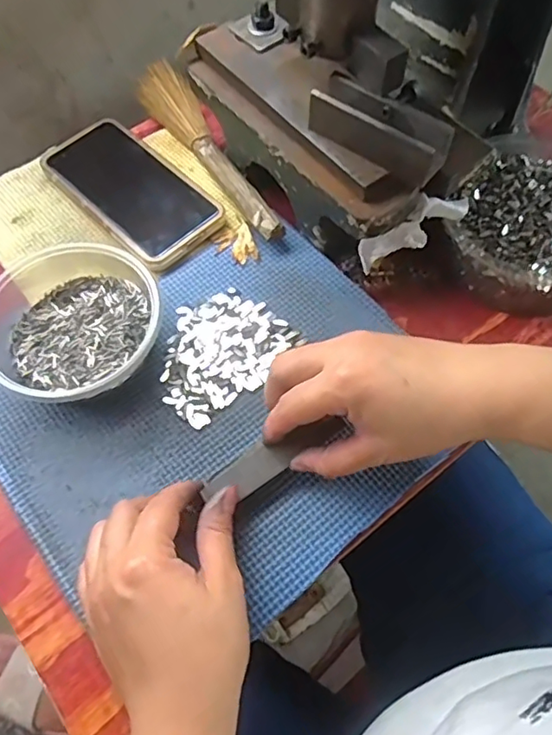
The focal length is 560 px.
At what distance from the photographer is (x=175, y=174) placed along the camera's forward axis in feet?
1.513

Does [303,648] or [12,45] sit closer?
[12,45]

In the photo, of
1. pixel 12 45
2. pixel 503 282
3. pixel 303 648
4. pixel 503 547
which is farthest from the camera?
pixel 303 648

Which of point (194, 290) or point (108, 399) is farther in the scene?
point (194, 290)

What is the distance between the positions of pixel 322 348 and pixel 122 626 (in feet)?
0.557

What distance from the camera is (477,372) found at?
290mm

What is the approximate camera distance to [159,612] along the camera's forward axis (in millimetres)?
260

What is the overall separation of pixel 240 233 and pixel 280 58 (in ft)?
0.430

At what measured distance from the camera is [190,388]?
378 mm

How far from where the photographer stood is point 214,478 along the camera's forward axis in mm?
354

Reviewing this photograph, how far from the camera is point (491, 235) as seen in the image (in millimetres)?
408

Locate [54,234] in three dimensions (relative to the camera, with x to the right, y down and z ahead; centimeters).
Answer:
(-17.5, -10.5, 44.7)

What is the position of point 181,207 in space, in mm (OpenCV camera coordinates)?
(-75, -126, 444)

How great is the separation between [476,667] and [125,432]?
27.9 centimetres

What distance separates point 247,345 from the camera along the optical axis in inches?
15.41

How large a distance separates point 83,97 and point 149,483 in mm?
477

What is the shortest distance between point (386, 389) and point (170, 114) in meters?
0.348

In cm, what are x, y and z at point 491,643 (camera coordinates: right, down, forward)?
(15.9, 20.4, 41.6)

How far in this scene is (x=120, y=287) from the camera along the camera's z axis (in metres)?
0.391

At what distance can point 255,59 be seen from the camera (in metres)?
0.421

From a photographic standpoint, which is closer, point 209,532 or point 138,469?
point 209,532

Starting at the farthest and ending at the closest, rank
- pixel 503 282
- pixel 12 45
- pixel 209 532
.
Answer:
pixel 12 45 > pixel 503 282 > pixel 209 532

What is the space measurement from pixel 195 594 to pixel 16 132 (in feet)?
1.831
